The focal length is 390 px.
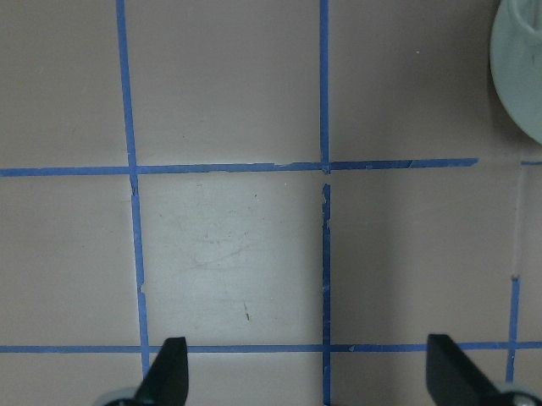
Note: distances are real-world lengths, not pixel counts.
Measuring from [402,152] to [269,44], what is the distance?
0.676 ft

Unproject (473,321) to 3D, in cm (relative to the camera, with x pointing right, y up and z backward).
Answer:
(26.0, -15.2, -50.9)

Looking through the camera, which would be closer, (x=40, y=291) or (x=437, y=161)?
(x=437, y=161)

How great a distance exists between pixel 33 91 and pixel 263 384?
0.475m

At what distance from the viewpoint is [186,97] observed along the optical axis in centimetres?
47.5

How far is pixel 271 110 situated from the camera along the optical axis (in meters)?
0.476

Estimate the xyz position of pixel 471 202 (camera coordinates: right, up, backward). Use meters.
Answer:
(0.245, 0.003, -0.486)

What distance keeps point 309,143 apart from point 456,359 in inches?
14.85

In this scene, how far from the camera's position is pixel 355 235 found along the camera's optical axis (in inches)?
19.53

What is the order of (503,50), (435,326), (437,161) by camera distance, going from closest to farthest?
(503,50) < (437,161) < (435,326)

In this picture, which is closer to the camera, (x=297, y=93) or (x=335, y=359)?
(x=297, y=93)

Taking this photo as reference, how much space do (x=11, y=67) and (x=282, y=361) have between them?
1.650 feet

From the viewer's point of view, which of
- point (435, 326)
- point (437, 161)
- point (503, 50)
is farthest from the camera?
point (435, 326)

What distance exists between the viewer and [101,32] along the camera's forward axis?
1.530ft

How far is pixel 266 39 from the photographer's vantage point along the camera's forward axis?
463 millimetres

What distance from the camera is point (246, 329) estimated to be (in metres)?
0.517

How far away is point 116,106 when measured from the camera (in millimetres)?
479

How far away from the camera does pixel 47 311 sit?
52.0cm

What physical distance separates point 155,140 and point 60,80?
0.440ft

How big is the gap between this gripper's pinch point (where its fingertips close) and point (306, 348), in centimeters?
38.4

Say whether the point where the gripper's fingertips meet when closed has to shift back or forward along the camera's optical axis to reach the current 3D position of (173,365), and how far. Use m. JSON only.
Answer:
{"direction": "back", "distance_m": 0.033}

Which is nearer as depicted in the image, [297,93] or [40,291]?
[297,93]

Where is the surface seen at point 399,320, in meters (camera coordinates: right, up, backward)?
(0.164, -0.151, -0.511)

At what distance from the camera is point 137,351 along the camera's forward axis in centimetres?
52.5

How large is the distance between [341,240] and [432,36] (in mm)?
265

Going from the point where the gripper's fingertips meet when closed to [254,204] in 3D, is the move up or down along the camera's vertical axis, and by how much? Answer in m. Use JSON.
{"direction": "up", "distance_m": 0.058}

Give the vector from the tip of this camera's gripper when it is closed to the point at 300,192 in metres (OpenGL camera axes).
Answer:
(0.021, 0.073, -0.329)
